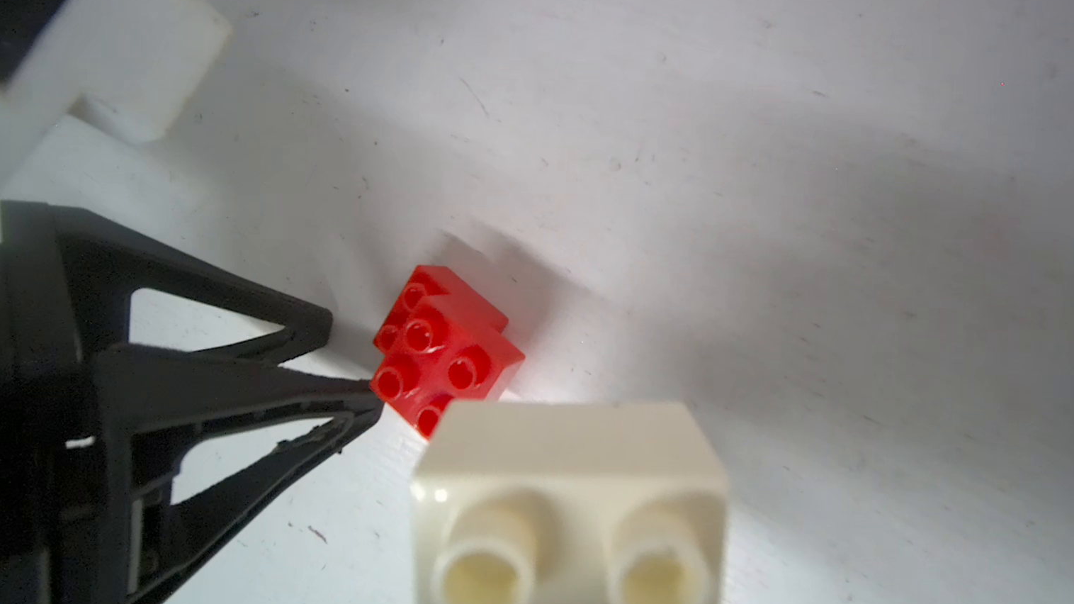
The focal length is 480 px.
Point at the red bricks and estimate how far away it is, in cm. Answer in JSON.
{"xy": [443, 354], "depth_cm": 14.6}
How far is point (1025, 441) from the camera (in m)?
0.136
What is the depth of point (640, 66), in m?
0.154
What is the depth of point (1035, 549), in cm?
13.6
